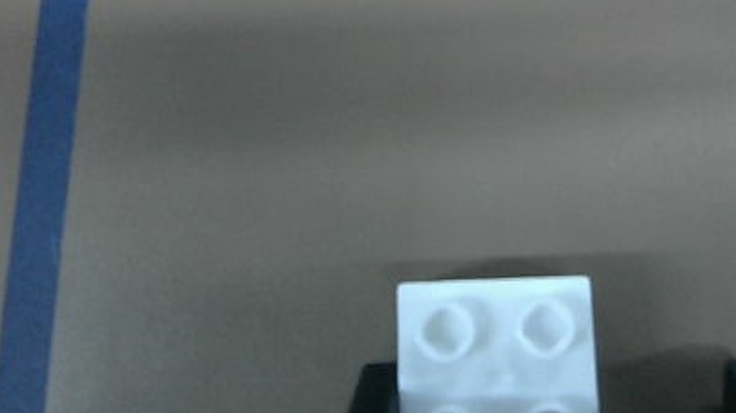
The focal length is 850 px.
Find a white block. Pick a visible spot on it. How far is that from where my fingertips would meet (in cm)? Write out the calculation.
Where the fingertips would meet: pixel (561, 404), depth ~ 16.0 cm
White block: pixel (497, 353), depth ~ 13.9 cm
Ahead = object depth - fingertip depth = 13.9 - 16.0 = -2.1 cm
Right of the fingertips ~ -1.2 cm
Down from the fingertips ~ -1.6 cm
Total distance = sqrt(ahead**2 + right**2 + down**2) = sqrt((-2.1)**2 + (-1.2)**2 + (-1.6)**2) = 2.9 cm
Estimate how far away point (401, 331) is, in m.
0.14
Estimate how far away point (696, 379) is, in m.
0.15
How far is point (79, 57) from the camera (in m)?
0.17
